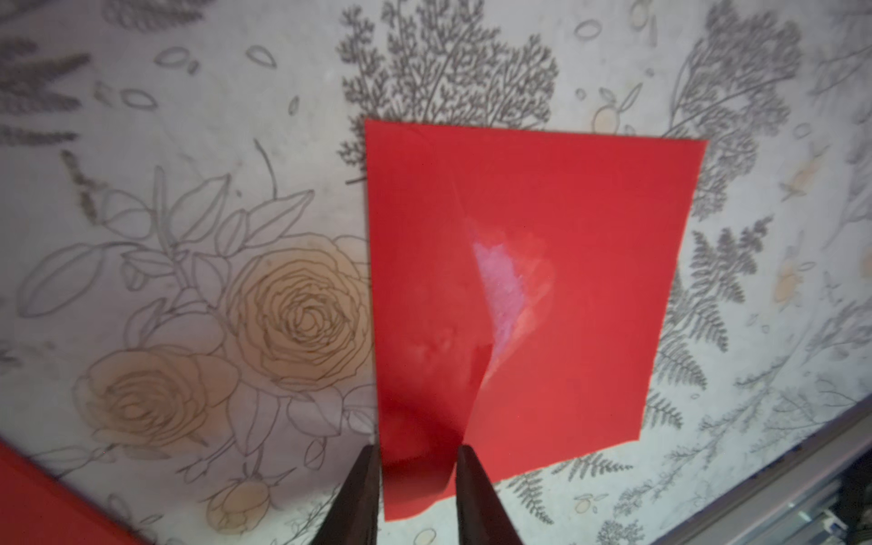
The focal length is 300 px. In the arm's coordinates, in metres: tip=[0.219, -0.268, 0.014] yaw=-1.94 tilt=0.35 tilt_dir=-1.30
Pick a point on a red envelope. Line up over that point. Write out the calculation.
Red envelope: at (528, 230)
Spot straight below the gripper: (423, 447)
Error right in the picture ≈ 0.032 m
Error up in the picture ≈ 0.064 m
Picture right, in the arm's axes = (cos(yaw), sin(yaw)) = (cos(-1.94), sin(-1.94)) = (-0.361, -0.933)
Picture up, in the arm's axes = (-sin(yaw), cos(yaw)) = (0.933, -0.361)
Move = error right × picture right + error up × picture up = 0.032 × (-0.361, -0.933) + 0.064 × (0.933, -0.361) = (0.048, -0.053) m
New position = tip + move = (0.219, -0.268) + (0.048, -0.053) = (0.267, -0.321) m
Length of the move = √(0.048² + (-0.053)²) = 0.072 m
Lined up to begin with (within 0.02 m)? 0.072 ≥ 0.02, so no
